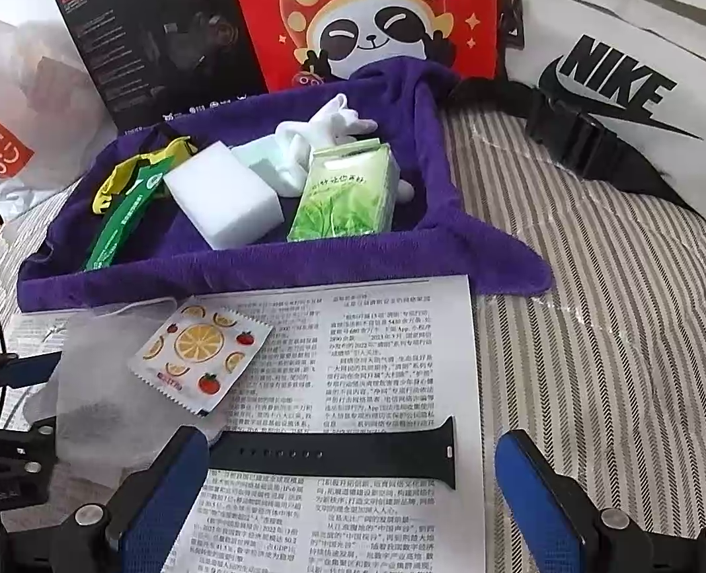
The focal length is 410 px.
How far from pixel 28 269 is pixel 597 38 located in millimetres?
473

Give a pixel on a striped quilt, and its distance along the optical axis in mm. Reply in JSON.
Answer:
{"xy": [642, 337], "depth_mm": 176}

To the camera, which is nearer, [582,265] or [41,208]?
[582,265]

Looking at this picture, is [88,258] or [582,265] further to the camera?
[88,258]

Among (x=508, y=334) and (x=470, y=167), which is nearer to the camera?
(x=508, y=334)

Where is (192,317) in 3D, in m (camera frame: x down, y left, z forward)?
(0.017, 0.095, 0.225)

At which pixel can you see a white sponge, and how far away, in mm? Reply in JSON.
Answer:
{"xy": [224, 195], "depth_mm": 245}

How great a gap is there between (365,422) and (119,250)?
240mm

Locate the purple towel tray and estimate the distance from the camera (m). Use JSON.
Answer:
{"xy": [277, 261], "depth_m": 0.210}

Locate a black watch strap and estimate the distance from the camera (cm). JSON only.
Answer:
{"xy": [336, 456], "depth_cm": 16.7}

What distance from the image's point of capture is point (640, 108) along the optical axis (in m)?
0.213

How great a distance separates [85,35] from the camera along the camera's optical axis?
0.313 metres

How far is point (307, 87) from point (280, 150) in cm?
8.5

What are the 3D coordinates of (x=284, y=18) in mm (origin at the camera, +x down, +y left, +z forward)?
(-247, 61, 310)

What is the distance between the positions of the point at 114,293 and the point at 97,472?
0.119 meters

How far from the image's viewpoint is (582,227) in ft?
0.755

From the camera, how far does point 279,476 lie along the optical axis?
16.6 centimetres

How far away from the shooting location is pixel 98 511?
64 mm

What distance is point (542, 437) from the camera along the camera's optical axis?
15.6 centimetres

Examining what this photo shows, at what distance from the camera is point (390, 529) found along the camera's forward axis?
0.143 metres

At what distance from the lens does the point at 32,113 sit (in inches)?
12.60
